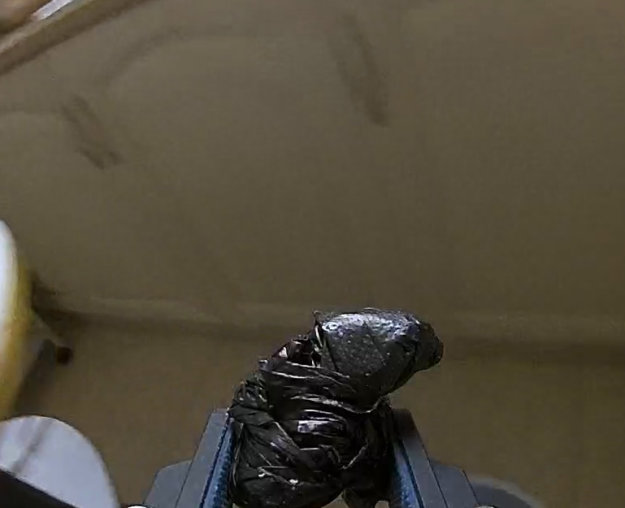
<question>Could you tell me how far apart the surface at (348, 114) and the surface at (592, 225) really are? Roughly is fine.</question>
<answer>33 cm</answer>
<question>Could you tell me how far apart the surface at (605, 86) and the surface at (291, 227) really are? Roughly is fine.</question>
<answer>46 cm</answer>
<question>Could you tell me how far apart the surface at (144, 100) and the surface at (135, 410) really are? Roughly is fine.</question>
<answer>72 cm</answer>
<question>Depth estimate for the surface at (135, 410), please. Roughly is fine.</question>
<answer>103 cm</answer>
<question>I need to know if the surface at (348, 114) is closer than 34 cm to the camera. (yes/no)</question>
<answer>No</answer>
